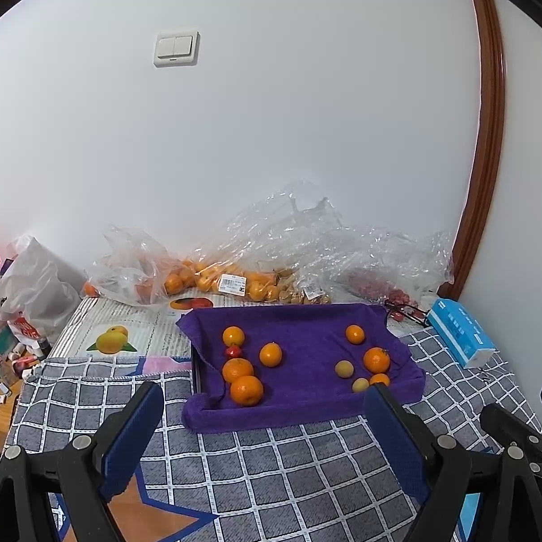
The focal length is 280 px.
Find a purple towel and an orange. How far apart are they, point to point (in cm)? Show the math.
Purple towel: at (304, 389), depth ≈ 37.4 cm
Orange: at (247, 389), depth ≈ 32.5 cm
Offset across the image ≈ 7.9 cm
Depth offset = 37.4 - 32.5 = 4.9 cm
Total distance = sqrt(offset across the image^2 + depth offset^2) = sqrt(7.9^2 + 4.9^2) = 9.3 cm
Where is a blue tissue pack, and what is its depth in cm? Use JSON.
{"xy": [461, 333], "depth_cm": 43.7}
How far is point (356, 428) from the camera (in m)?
0.330
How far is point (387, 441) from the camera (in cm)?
8.8
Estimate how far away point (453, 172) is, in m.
0.547
